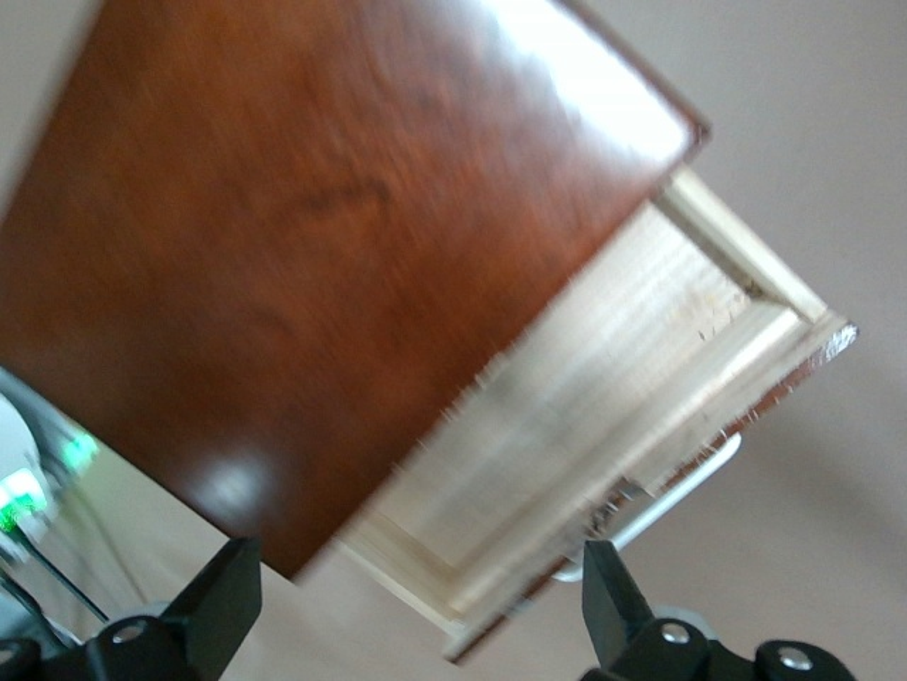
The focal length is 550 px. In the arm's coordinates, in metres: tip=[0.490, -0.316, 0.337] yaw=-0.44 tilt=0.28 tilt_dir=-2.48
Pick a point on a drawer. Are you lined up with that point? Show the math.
Drawer: at (622, 385)
Spot straight below the gripper: (469, 384)
Offset right in the picture: about 0.094 m
Offset up in the picture: about -0.035 m
Picture right, in the arm's axes = (cos(yaw), sin(yaw)) = (cos(-0.44), sin(-0.44)) = (0.905, -0.426)
Picture up, in the arm's axes = (-sin(yaw), cos(yaw)) = (0.426, 0.905)
Move = offset right * picture right + offset up * picture up = 0.094 * (0.905, -0.426) + (-0.035) * (0.426, 0.905) = (0.070, -0.072) m
Target = tip + move = (0.490, -0.316) + (0.070, -0.072) = (0.560, -0.388) m
Distance to move = sqrt(0.070^2 + (-0.072)^2) = 0.100 m
Lined up (within 0.02 m)? 0.100 >= 0.02, so no
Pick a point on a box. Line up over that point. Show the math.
Box: at (325, 243)
Spot straight below the gripper: (469, 384)
Offset right in the picture: about -0.072 m
Offset up in the picture: about 0.072 m
Picture right, in the arm's axes = (cos(yaw), sin(yaw)) = (cos(-0.44), sin(-0.44)) = (0.905, -0.426)
Picture up, in the arm's axes = (-sin(yaw), cos(yaw)) = (0.426, 0.905)
Move = offset right * picture right + offset up * picture up = -0.072 * (0.905, -0.426) + 0.072 * (0.426, 0.905) = (-0.034, 0.096) m
Target = tip + move = (0.490, -0.316) + (-0.034, 0.096) = (0.456, -0.220) m
Distance to move = sqrt((-0.034)^2 + 0.096^2) = 0.102 m
Already lined up (within 0.02 m)? 0.102 >= 0.02, so no
